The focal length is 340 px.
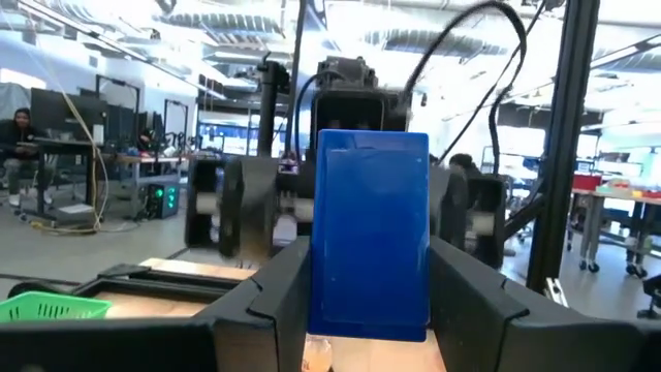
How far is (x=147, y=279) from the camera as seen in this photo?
1.905 ft

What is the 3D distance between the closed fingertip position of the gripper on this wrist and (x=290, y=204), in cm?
8.8

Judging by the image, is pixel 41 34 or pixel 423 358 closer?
pixel 423 358

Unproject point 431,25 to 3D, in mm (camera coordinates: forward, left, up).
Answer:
(3987, -1175, 1969)

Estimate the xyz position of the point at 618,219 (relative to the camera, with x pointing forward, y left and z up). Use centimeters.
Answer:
(396.4, -341.3, -35.8)

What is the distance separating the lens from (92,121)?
3685mm

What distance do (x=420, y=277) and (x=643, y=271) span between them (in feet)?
16.105

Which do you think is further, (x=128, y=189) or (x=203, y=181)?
(x=128, y=189)

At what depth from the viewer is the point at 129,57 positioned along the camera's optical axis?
15.125ft

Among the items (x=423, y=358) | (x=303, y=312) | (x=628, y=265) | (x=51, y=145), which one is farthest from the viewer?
(x=628, y=265)

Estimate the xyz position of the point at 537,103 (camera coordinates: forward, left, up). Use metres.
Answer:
(4.458, -2.746, 1.153)

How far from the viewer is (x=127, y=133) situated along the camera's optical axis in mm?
4077

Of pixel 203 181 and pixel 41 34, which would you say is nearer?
pixel 203 181

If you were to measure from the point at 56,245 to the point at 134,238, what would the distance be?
61.2cm

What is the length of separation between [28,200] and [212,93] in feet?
8.322

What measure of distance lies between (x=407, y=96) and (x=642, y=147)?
5.578 metres

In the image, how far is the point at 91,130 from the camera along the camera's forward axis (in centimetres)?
364.3

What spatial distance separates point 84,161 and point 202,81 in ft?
6.701

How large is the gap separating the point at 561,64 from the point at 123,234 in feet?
12.737

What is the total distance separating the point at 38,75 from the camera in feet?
12.915

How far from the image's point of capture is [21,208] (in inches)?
135.58

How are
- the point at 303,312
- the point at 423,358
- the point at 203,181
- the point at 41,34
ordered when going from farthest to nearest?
the point at 41,34, the point at 423,358, the point at 203,181, the point at 303,312

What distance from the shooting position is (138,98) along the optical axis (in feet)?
14.869

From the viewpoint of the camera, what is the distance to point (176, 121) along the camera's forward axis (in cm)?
482.9

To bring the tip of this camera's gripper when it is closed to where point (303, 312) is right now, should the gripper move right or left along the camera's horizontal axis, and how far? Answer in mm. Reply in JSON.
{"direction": "left", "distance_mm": 18}

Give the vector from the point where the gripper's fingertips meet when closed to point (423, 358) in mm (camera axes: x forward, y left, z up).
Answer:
(344, -114, -210)

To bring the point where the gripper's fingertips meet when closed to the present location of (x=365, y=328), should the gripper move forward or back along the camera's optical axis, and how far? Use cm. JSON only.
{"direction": "back", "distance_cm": 1.9}
